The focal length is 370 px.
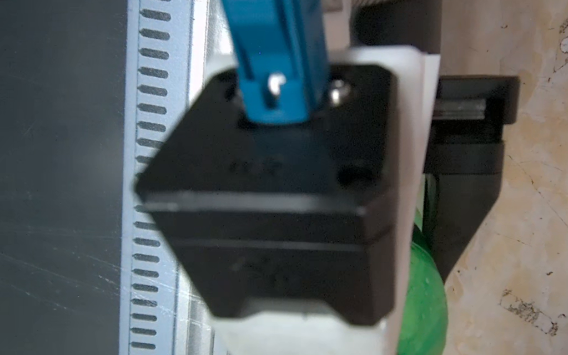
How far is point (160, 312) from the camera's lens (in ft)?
0.983

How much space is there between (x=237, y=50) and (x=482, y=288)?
28.2cm

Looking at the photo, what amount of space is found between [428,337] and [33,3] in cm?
30.3

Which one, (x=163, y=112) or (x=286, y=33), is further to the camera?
(x=163, y=112)

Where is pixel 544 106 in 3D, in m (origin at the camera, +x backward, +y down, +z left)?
(-0.239, -0.048, -0.184)

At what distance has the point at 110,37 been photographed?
10.98 inches

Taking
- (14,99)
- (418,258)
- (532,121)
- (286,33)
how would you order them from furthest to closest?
(14,99) > (532,121) > (418,258) > (286,33)

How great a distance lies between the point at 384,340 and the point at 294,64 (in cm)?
3.9

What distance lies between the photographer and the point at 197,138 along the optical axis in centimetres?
5.0

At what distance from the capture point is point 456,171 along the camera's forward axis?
112 millimetres

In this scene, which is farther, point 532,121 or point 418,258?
point 532,121

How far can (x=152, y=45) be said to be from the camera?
0.275 metres

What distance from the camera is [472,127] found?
11.0 cm

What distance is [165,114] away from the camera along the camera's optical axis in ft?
0.918

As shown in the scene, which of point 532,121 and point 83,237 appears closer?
point 532,121

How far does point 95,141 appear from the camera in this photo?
11.37 inches

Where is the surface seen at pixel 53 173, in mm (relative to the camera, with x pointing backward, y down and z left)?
(-296, 0, 154)

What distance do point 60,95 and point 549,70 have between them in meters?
0.332

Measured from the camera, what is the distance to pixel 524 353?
0.260 m

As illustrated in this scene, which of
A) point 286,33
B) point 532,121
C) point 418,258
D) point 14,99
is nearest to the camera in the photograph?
point 286,33

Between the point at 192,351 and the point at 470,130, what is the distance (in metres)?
0.270

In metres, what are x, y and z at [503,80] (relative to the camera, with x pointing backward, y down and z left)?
(-0.103, -0.027, -0.065)

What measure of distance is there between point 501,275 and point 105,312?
0.302 m
